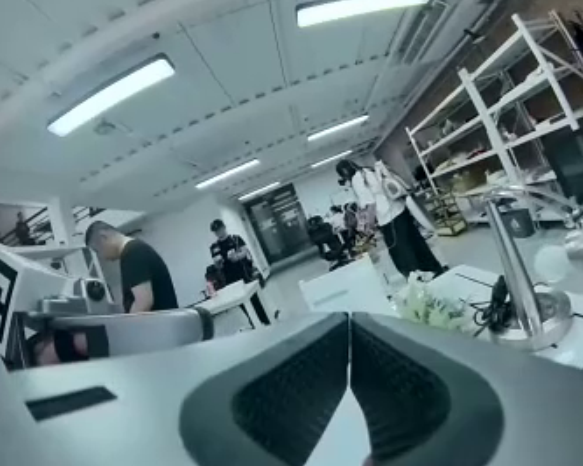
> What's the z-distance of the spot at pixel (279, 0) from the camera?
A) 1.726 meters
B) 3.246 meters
A
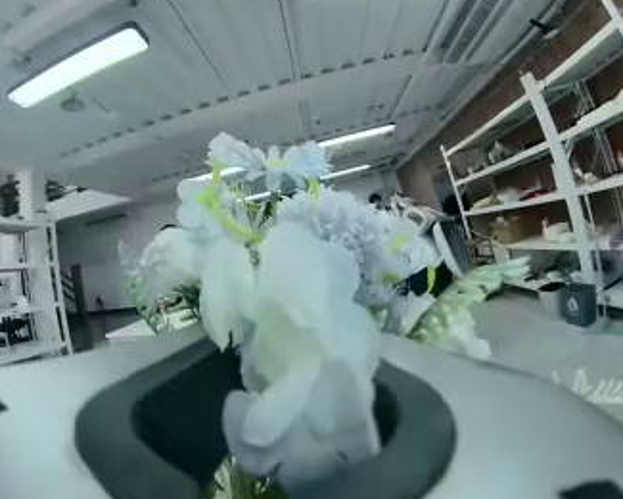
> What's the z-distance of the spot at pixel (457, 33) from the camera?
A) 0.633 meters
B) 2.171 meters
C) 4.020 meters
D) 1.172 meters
B
